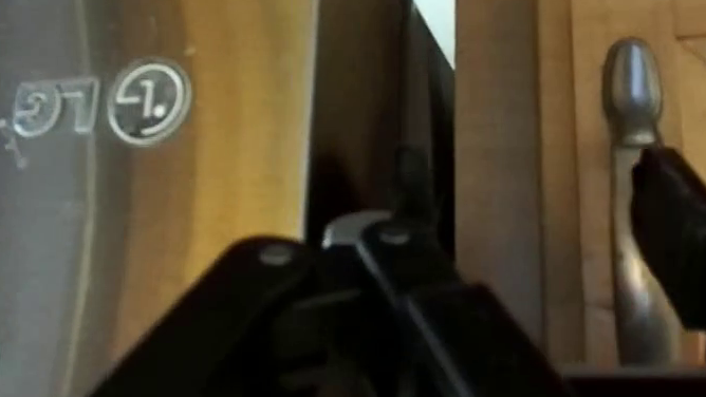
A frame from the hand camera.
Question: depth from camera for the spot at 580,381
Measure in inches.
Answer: 3.7 inches

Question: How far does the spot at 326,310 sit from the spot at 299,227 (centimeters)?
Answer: 2.7 centimeters

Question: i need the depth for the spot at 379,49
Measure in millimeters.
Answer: 181 millimeters

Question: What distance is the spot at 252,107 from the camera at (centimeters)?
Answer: 14.9 centimeters

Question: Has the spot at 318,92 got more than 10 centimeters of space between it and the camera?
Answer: yes

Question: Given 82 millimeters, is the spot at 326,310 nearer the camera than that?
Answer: no

